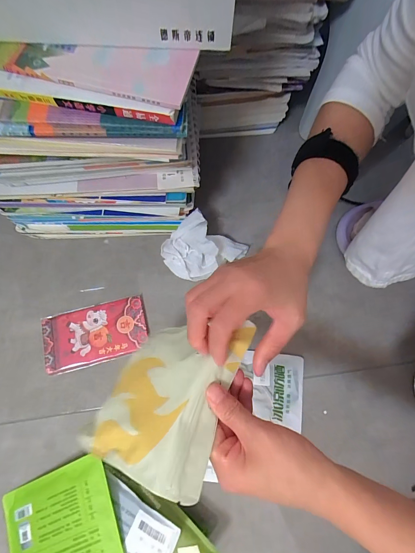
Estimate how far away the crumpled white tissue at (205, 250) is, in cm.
49.3
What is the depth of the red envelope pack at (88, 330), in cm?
48.1
